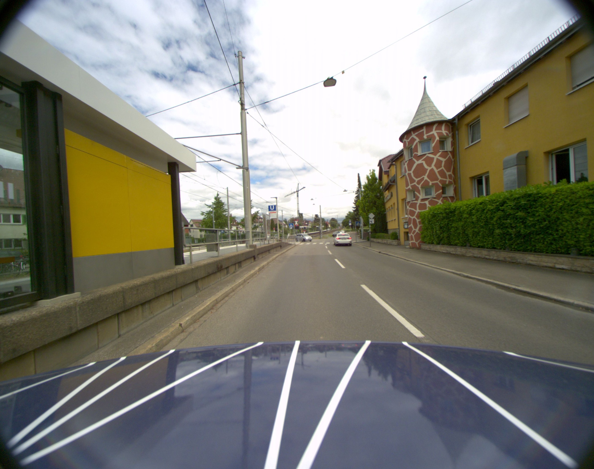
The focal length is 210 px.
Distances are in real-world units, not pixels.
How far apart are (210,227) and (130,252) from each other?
158 feet

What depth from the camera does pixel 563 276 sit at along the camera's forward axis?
6.13m

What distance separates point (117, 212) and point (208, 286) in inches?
119

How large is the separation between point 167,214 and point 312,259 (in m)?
9.98

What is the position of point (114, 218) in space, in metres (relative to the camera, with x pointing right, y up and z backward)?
(-2.78, 0.27, -3.15)

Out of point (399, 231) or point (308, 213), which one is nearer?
point (399, 231)

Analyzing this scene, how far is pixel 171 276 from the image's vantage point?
445 cm

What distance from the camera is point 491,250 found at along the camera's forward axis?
8623 mm

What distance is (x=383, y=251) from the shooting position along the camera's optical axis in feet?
53.0

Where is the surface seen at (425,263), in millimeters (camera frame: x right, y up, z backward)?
(6020, -1282, -9886)

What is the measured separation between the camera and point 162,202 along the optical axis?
4.24 metres

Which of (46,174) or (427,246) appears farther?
(427,246)

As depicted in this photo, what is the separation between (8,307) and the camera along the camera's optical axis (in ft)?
6.89

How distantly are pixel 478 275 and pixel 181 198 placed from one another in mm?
9444

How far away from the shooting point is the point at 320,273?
8.81 meters

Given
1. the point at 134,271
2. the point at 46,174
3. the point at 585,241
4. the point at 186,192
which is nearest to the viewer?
the point at 46,174

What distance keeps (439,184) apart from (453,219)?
3.75m

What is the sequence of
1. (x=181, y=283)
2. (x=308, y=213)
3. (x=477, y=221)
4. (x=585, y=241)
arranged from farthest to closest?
(x=308, y=213)
(x=477, y=221)
(x=585, y=241)
(x=181, y=283)

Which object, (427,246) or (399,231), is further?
(399,231)

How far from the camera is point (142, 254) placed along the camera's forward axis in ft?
12.0

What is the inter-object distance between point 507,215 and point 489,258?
1975 millimetres

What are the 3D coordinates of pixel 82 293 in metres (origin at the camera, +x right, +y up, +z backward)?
(-2.75, -0.72, -2.66)

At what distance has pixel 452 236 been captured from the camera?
35.5 ft
